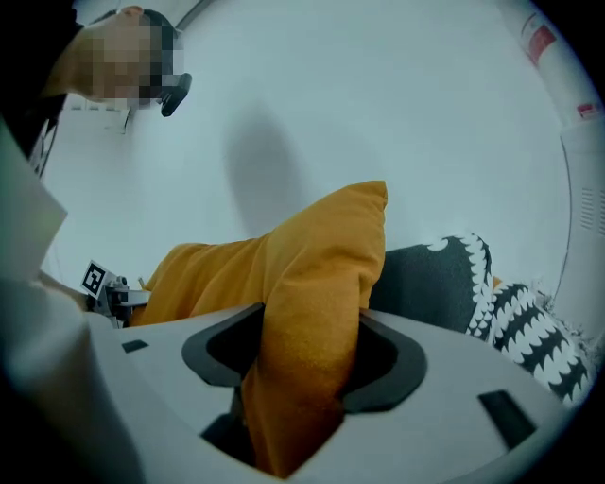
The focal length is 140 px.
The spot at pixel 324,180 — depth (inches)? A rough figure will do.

roughly 12 in

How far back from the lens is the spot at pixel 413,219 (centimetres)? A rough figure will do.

roughly 25 cm

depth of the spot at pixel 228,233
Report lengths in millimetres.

roughly 428 mm

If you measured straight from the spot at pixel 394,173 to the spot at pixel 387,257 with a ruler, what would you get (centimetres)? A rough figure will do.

roughly 17 cm

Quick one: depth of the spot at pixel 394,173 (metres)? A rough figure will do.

roughly 0.24 m

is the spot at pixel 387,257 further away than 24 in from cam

no

